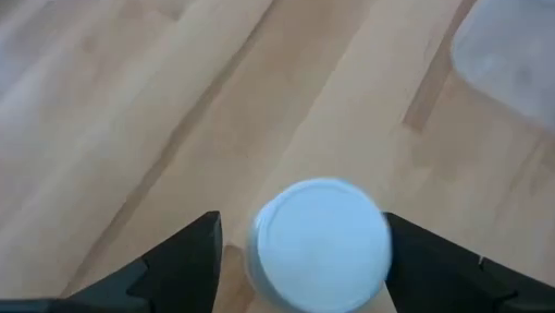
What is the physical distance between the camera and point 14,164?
16.2 cm

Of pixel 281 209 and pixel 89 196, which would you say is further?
pixel 89 196

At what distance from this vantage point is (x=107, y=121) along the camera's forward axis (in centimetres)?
17.3

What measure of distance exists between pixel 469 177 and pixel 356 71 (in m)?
0.081

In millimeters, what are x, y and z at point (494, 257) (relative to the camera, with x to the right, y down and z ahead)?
(106, 50, 172)

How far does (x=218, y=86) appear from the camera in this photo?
0.611 feet

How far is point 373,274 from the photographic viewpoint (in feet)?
0.303

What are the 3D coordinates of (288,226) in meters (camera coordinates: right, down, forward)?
(0.003, 0.019, 0.096)

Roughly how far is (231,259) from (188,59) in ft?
0.350

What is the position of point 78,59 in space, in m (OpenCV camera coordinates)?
(-0.105, -0.051, 0.183)

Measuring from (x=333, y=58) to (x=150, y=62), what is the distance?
9.9 centimetres

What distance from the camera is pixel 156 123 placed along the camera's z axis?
0.176 meters

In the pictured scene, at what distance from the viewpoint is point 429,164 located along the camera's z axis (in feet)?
0.601

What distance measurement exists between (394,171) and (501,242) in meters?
0.062

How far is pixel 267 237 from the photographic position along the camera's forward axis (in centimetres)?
9.5

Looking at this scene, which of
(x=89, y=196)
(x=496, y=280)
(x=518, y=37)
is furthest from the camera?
(x=518, y=37)

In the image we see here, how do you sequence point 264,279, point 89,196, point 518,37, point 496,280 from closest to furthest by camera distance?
point 496,280, point 264,279, point 89,196, point 518,37

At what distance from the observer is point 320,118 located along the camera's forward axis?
7.32 inches

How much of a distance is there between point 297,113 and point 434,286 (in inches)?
4.87

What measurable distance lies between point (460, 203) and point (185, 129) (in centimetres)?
14.4

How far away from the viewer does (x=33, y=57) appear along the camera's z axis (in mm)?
180

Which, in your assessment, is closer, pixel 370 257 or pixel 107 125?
pixel 370 257
